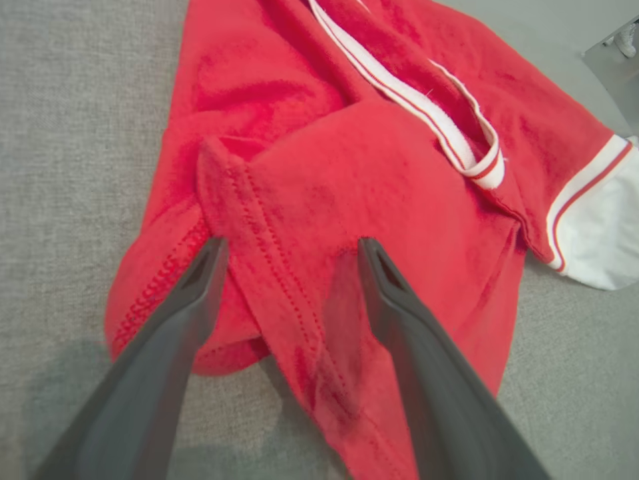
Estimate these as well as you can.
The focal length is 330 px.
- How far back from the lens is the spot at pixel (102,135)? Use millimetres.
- Roughly 108 millimetres from the viewpoint.
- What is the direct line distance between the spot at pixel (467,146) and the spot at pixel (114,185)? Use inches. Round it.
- Looks like 6 inches.
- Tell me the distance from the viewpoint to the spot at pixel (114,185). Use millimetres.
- The depth is 105 millimetres.
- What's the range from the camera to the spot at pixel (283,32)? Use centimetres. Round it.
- About 14 centimetres.
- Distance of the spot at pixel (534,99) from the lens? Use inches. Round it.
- It's 8 inches away.
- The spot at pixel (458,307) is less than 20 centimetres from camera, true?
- Yes
